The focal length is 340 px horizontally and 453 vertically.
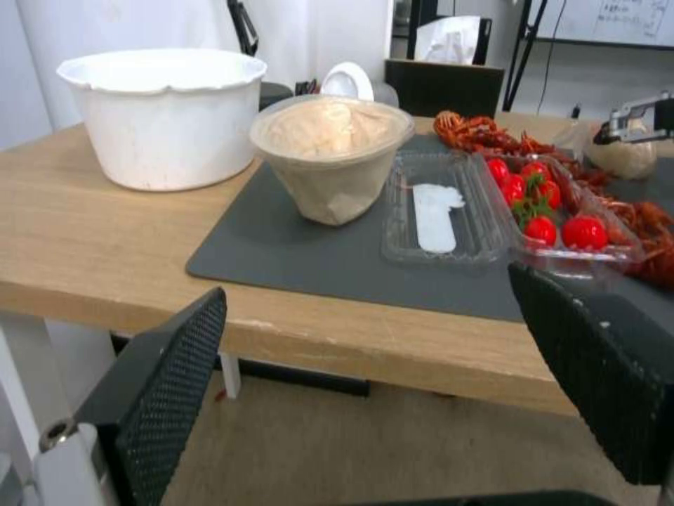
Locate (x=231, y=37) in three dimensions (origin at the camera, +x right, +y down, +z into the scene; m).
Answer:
(-0.247, -0.391, 0.813)

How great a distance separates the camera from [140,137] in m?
0.35

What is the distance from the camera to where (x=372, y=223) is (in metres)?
0.35

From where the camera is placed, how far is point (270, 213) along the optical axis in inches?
14.18

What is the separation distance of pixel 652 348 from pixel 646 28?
3.03m

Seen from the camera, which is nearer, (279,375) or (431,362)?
(431,362)

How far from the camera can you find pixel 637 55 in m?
2.38

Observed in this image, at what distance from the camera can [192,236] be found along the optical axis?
326mm

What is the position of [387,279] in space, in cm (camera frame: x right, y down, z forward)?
(4.3, 1.4, 28.2)

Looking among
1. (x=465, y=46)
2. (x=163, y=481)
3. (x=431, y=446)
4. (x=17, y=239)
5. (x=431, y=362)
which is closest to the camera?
(x=163, y=481)

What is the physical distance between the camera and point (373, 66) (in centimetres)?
74.6

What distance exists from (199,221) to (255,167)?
126 mm

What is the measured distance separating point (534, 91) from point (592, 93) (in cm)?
40.9

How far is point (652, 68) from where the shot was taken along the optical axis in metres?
2.40

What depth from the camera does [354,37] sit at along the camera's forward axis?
28.66 inches

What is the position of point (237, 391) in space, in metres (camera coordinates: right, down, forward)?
(-0.343, 0.356, 1.206)

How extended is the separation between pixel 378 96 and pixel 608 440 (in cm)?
50.9

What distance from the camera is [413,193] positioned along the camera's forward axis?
39.8cm

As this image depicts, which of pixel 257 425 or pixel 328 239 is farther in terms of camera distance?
pixel 257 425

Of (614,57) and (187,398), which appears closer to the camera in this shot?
(187,398)

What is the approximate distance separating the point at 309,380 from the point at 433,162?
3.046 ft

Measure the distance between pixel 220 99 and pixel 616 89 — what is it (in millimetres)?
3150

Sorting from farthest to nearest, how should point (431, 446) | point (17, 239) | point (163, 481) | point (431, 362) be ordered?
1. point (431, 446)
2. point (17, 239)
3. point (431, 362)
4. point (163, 481)
